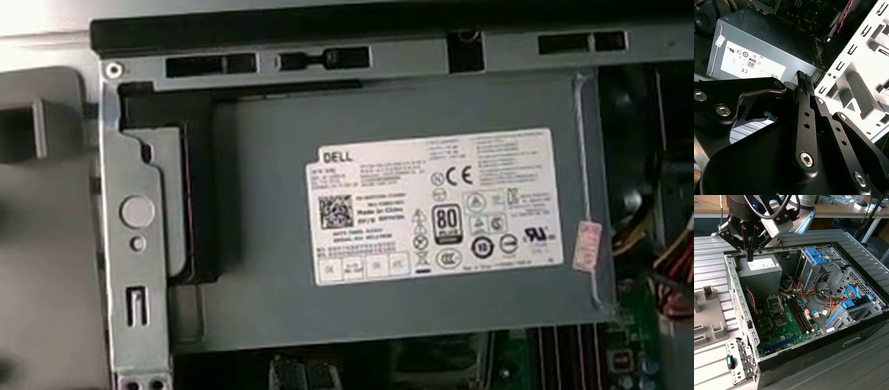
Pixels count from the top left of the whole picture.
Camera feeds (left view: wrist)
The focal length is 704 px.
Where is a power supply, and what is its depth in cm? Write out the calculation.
Position in the image: (402, 216)
Edge pixels: (220, 219), (604, 193)
Apparent size = sqrt((604 - 220)^2 + (219 - 193)^2) = 385 px
Actual size: about 12.0 cm
Depth = focal length * actual size / apparent size = 704 * 12.0 / 385 = 21.9 cm
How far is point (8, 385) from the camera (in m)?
0.36
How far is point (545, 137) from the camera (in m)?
0.22
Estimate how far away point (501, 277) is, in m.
0.22
